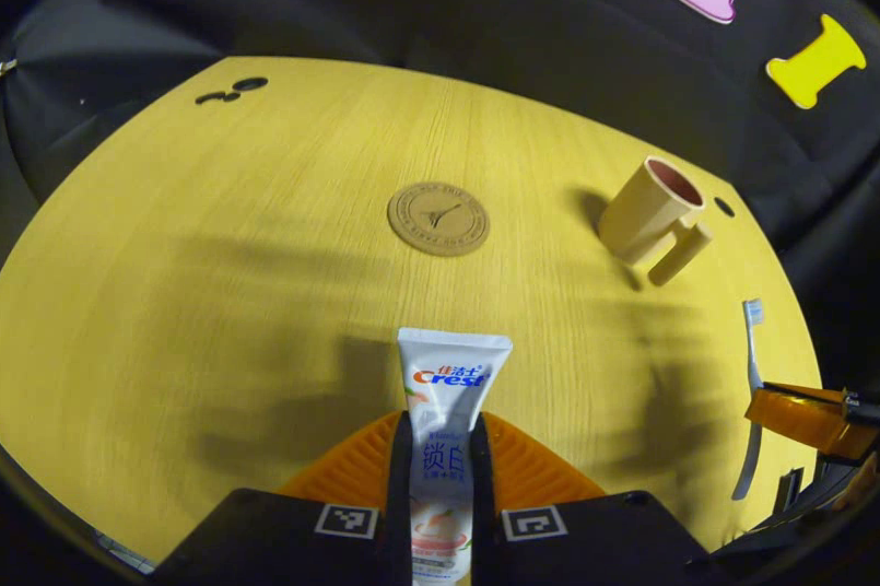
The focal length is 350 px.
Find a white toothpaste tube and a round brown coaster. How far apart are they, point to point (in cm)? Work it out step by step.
White toothpaste tube: pixel (447, 389), depth ~ 12.3 cm
Round brown coaster: pixel (438, 218), depth ~ 30.3 cm
Difference in the image plane ~ 10.1 cm
Depth difference = 30.3 - 12.3 = 18.0 cm
Total distance = sqrt(difference in the image plane**2 + depth difference**2) = sqrt(10.1**2 + 18.0**2) = 20.6 cm
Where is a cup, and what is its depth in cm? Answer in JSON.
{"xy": [655, 214], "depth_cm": 27.7}
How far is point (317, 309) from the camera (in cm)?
22.1
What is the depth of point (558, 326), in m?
0.26
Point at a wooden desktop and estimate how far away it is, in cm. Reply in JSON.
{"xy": [207, 280], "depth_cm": 20.8}
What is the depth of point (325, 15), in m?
0.38
